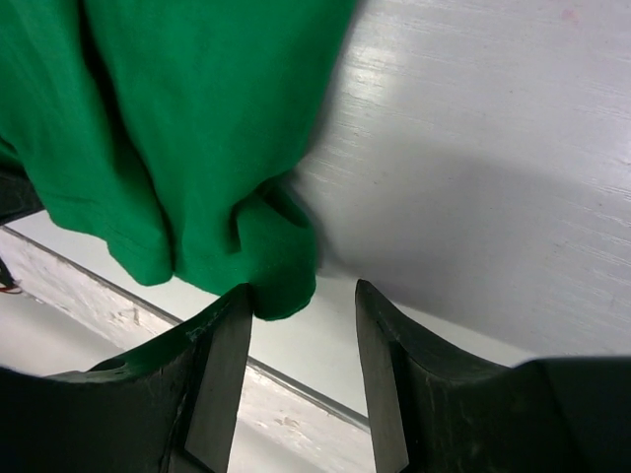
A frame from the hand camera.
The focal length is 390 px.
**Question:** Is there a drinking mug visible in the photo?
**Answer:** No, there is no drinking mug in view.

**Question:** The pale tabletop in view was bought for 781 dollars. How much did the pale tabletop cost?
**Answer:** 781 dollars

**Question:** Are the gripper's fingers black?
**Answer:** Yes, the gripper's fingers are black.

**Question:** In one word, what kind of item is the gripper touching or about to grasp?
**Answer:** Cloth

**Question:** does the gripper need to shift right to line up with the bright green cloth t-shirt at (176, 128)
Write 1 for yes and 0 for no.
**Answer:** 0

